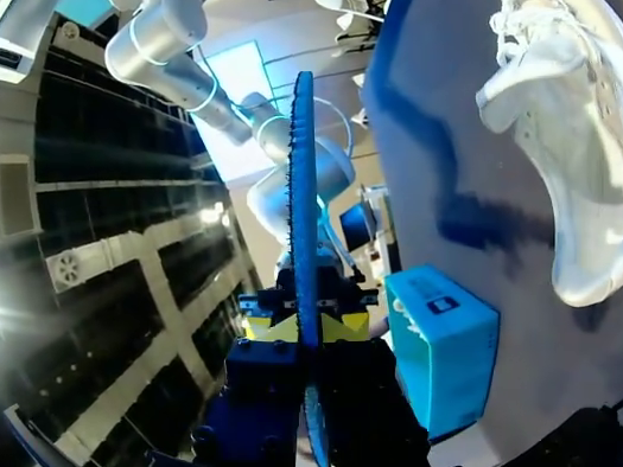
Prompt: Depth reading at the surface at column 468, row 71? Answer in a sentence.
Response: Relative to the camera, the surface at column 468, row 71 sits at a depth of 0.25m.

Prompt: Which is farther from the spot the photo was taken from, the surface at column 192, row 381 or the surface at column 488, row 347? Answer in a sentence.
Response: Given the surface at column 192, row 381 and the surface at column 488, row 347, the farther one from the lens is the surface at column 192, row 381.

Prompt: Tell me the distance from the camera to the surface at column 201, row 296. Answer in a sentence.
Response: From the lens, the surface at column 201, row 296 is about 4.74m away.

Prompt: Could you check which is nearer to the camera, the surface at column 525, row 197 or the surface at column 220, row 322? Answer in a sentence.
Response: In the depth comparison of the surface at column 525, row 197 and the surface at column 220, row 322, the closer one is the surface at column 525, row 197.

